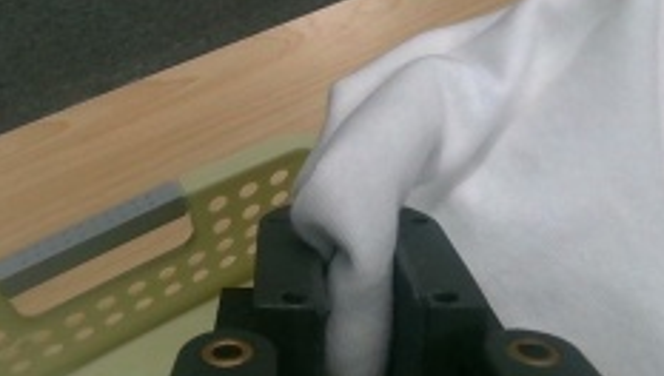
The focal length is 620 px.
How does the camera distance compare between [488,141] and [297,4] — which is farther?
[297,4]

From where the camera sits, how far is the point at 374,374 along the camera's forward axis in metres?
0.087

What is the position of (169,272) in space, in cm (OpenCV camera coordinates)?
(-7.5, 3.9, 27.8)

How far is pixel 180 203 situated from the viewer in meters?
0.251

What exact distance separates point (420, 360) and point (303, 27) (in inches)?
15.14

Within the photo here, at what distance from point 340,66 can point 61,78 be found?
3.096ft

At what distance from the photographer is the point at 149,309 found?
286mm

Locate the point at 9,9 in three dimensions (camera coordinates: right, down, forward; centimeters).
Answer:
(-68.6, -37.9, 127.7)

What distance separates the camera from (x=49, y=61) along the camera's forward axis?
1.204 m

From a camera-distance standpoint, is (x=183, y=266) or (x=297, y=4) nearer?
(x=183, y=266)

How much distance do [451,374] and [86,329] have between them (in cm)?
23.4

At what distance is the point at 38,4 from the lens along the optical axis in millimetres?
1291

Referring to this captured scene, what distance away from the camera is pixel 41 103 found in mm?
1141

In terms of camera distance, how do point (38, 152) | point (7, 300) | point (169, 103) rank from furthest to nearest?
point (169, 103) > point (38, 152) > point (7, 300)

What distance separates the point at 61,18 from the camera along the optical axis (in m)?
1.275

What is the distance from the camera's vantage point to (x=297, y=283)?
3.17 inches

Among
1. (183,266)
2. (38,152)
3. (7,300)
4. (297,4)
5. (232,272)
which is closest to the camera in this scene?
(7,300)

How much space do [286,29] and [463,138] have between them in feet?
1.076

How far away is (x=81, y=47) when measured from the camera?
1.230 meters

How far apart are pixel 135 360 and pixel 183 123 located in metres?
0.152

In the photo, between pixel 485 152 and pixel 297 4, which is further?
pixel 297 4

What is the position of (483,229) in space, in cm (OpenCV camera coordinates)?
(2.8, 0.8, 12.0)

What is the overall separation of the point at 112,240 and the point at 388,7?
0.291 m
